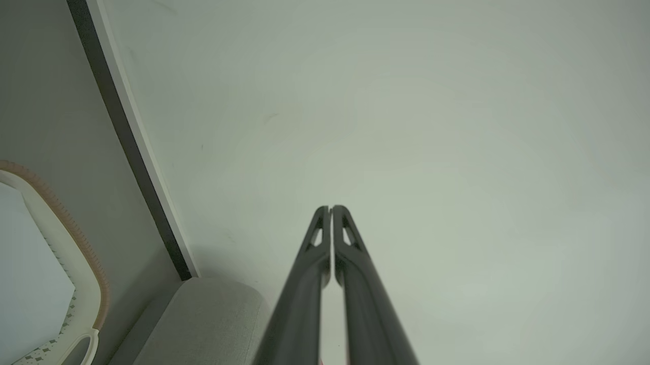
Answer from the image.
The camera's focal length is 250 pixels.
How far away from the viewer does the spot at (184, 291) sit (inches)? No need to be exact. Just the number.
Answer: 25
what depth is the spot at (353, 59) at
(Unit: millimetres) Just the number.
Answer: 490
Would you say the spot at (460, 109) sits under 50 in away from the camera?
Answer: yes
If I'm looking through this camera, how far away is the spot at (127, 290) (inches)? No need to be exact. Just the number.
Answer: 24
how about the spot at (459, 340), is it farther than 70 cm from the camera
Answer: yes
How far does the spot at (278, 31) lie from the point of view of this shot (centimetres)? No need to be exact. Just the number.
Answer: 47
